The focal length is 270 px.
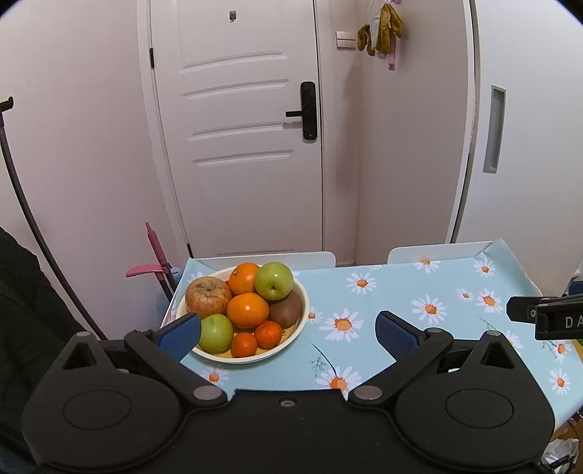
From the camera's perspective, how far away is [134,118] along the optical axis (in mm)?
967

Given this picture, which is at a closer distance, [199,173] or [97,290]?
[97,290]

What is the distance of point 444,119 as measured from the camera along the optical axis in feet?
1.601

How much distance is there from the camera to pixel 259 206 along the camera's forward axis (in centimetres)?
138.8

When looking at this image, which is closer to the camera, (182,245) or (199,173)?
(199,173)

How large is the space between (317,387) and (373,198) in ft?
3.169

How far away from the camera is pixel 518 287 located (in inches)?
15.54

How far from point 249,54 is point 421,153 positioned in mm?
873

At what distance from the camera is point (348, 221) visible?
145.1cm

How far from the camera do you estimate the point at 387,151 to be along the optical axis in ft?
2.913

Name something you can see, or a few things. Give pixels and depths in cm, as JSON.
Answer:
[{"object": "glossy cream bowl", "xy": [298, 321], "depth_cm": 37.9}]

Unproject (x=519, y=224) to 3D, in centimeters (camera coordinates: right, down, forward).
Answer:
(63.8, -7.7, 54.6)

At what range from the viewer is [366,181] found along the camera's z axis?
3.984 ft

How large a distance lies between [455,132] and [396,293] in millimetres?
368

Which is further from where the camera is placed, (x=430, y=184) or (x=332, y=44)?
(x=332, y=44)

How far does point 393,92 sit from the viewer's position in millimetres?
728

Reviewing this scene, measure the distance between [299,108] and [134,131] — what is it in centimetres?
75.9

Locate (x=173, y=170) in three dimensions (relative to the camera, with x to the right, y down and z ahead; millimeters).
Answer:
(-585, -419, 1256)
